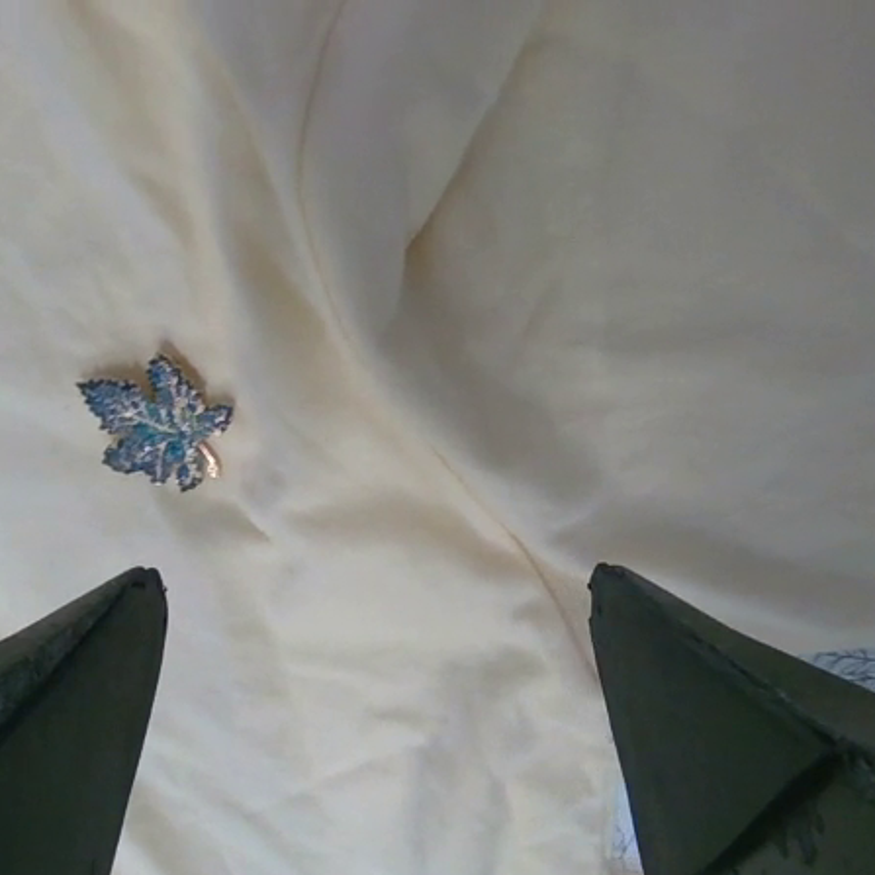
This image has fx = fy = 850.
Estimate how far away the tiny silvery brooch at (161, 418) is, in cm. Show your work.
Physical size ≈ 3.4 cm
Edges: (146, 374), (187, 490)
Apparent size = √((187 - 146)² + (490 - 374)²) = 123 px
Depth = focal length × physical size / apparent size = 850 × 3.4 / 123 = 23.5 cm
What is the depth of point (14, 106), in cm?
20.0
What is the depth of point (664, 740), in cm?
11.1
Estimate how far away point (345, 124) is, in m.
0.18
